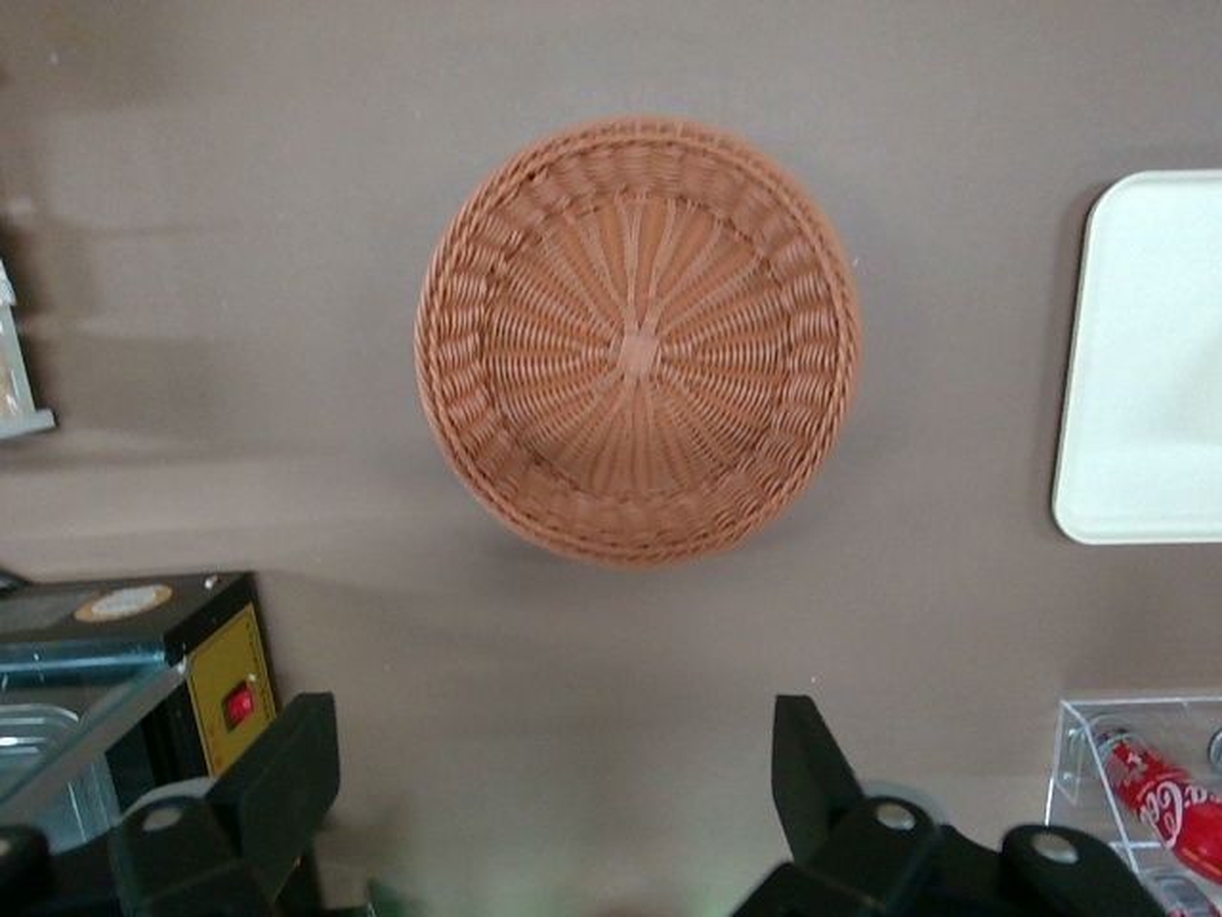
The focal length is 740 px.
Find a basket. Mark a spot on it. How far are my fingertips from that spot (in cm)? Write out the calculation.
Where the fingertips would meet: pixel (561, 706), depth ≈ 16.3 cm
Basket: pixel (638, 314), depth ≈ 52.2 cm
Ahead = object depth - fingertip depth = 52.2 - 16.3 = 35.9 cm
Right of the fingertips ≈ 2.8 cm
Down from the fingertips ≈ -16.1 cm
Straight-line distance = sqrt(ahead^2 + right^2 + down^2) = sqrt(35.9^2 + 2.8^2 + (-16.1)^2) = 39.4 cm
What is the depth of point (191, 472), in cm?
56.7
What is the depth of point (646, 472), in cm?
54.7
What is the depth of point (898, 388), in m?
0.54
